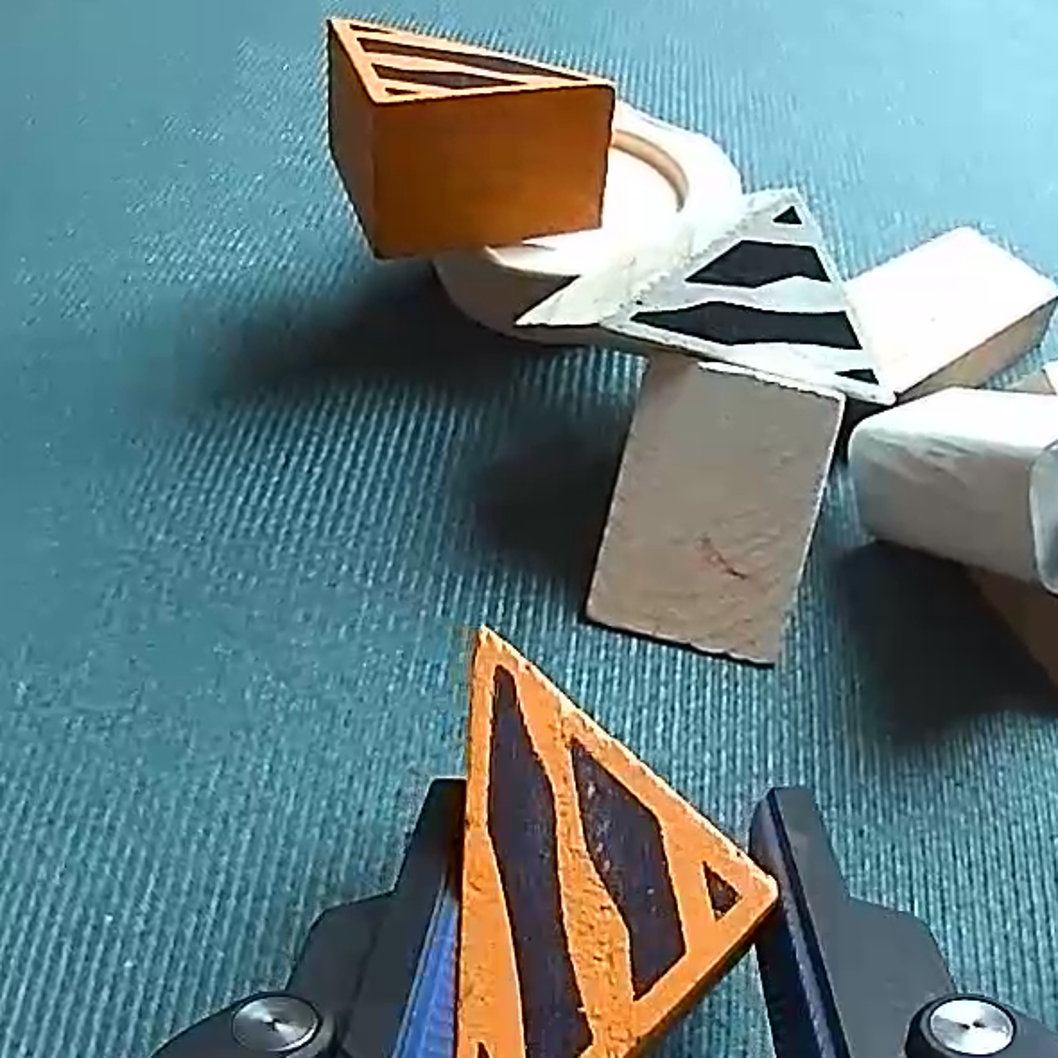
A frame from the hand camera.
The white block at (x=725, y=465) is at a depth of 15.9 centimetres.
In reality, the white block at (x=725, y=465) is 2.9 centimetres wide.
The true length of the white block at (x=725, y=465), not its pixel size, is 4.1 centimetres.
